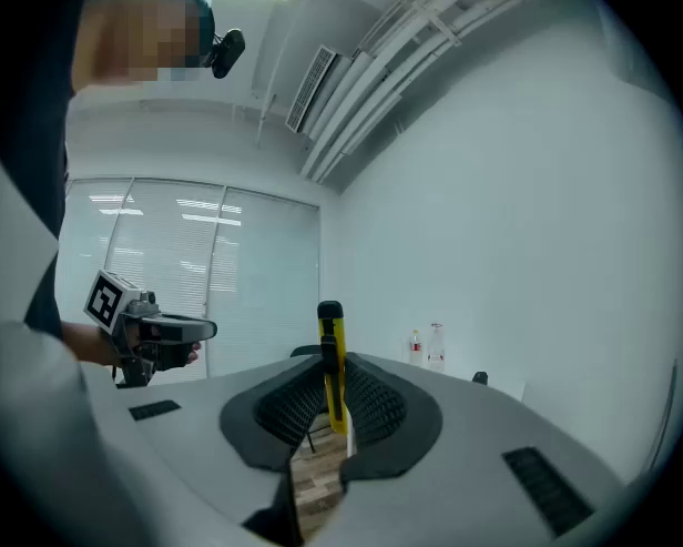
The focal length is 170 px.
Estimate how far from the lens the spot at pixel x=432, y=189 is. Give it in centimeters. 102.8 cm
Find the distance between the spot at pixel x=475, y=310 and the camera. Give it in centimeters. 76.5 cm
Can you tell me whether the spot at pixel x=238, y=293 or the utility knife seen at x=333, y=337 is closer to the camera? The utility knife seen at x=333, y=337
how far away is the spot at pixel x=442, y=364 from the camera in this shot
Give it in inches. 33.9 in
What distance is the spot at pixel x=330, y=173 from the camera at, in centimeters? 222.8 cm
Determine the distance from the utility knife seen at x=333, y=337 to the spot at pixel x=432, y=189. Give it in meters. 1.296 m
